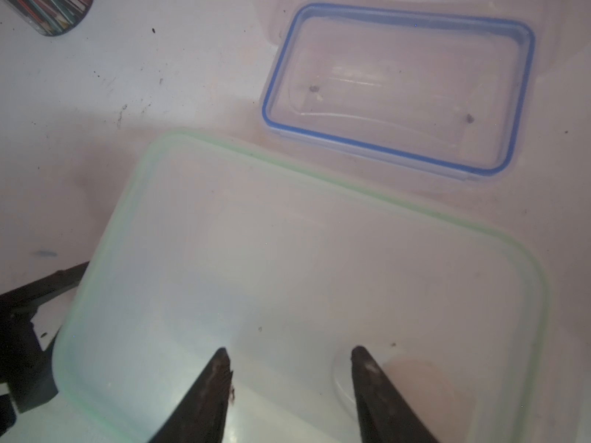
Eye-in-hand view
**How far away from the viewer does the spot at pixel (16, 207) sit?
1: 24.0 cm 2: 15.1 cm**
1: 24.0 cm

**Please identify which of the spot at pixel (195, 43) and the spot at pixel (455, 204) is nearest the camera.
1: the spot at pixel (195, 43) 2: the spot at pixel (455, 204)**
2: the spot at pixel (455, 204)

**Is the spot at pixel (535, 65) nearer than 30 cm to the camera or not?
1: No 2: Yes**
2: Yes

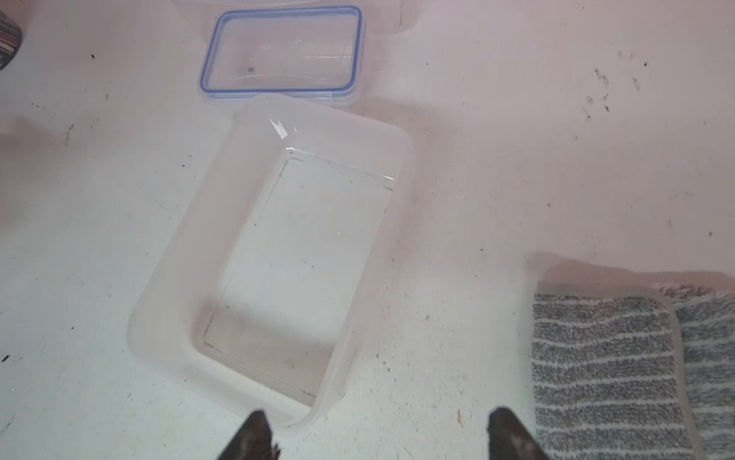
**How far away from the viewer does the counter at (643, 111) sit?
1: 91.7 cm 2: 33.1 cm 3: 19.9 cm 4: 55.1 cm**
2: 33.1 cm

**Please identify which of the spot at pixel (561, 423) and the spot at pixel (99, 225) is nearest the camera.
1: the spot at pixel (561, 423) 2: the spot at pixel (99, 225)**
1: the spot at pixel (561, 423)

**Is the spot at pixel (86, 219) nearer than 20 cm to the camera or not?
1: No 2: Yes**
1: No

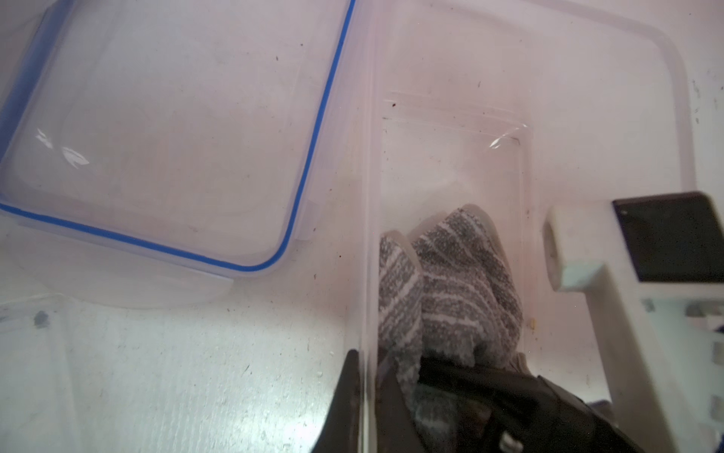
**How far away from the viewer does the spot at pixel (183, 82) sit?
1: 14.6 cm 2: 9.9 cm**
1: 14.6 cm

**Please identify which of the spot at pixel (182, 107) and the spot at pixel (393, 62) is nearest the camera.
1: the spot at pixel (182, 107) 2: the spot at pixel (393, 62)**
1: the spot at pixel (182, 107)

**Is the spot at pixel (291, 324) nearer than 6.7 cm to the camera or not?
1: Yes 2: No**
2: No

